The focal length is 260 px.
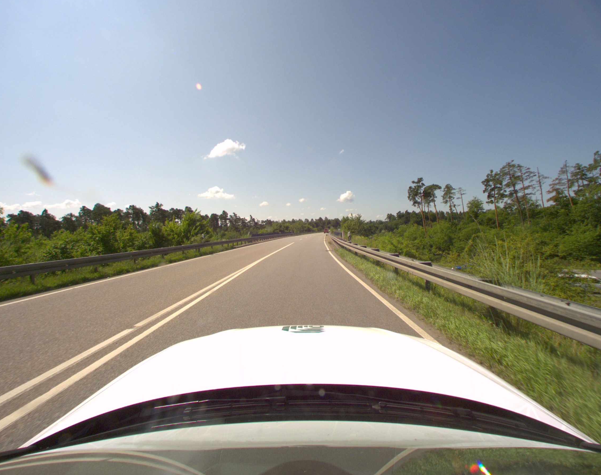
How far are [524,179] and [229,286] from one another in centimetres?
7776

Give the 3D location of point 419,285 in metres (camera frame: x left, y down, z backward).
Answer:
(-2.85, 1.14, -6.21)

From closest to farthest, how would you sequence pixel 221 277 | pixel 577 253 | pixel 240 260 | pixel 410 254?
pixel 221 277 < pixel 240 260 < pixel 410 254 < pixel 577 253

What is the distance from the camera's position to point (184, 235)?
90.8 feet

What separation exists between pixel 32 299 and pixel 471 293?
359 inches

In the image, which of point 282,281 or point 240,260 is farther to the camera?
point 240,260

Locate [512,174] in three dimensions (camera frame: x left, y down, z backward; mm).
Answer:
(-58209, -17243, -70389)

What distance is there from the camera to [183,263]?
40.6ft

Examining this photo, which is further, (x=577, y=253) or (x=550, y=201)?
(x=550, y=201)

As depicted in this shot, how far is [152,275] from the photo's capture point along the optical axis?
935 cm

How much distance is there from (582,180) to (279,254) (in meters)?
101

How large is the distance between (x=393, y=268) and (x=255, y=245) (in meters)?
20.3

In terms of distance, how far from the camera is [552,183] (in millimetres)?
71134

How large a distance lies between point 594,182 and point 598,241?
2368cm

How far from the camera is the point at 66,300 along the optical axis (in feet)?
19.7

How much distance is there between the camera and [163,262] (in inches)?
485

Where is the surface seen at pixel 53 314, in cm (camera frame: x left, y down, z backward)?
(474, 145, -496)

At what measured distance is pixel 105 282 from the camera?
26.5 feet

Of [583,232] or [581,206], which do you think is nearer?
[583,232]

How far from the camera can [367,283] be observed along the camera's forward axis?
7.27 meters

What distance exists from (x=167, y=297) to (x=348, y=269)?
243 inches

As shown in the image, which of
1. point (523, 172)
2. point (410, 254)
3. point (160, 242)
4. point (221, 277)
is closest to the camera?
point (221, 277)

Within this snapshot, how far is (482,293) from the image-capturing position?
365 centimetres
